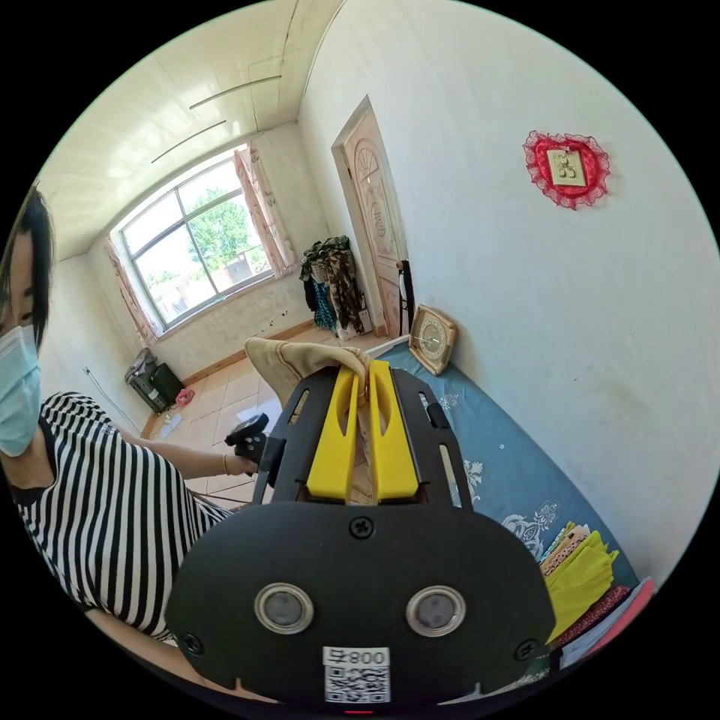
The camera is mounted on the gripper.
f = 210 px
1. What's the 3D distance the spot at pixel (299, 301) to the spot at pixel (244, 407)?
The distance is about 180 centimeters.
2. Quick one: depth of the spot at pixel (244, 407)?
Somewhere near 233 centimeters.
3. How far is the spot at pixel (383, 316) from the spot at pixel (261, 323)?
196 centimeters or so.
4. distance camera the spot at pixel (383, 316)
Close to 258 centimeters.
5. I need the actual distance from the spot at pixel (193, 290) to the spot at pixel (183, 326), not the on-screen one.
approx 59 centimeters
